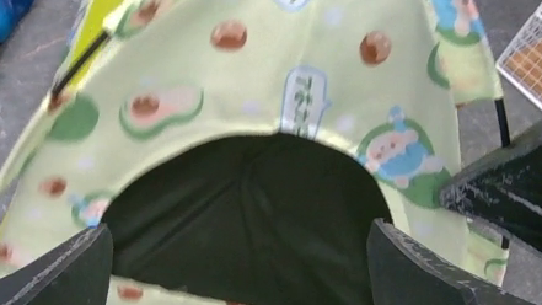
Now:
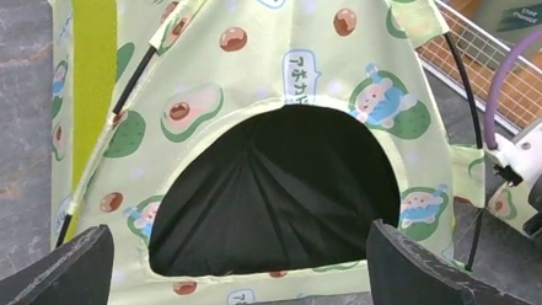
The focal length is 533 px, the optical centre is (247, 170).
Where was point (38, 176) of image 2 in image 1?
hidden
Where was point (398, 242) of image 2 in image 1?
on the gripper
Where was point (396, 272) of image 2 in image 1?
on the gripper
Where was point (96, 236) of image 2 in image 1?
on the gripper
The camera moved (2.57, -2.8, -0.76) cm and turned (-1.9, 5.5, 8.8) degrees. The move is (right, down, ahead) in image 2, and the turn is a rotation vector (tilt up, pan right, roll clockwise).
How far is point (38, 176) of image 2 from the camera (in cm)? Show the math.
Match in image 1: hidden, so can't triangulate
Depth ≈ 48.2 cm
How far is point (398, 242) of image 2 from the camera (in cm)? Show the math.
Match in image 1: it moves with the camera, so can't triangulate
Depth ≈ 12.7 cm
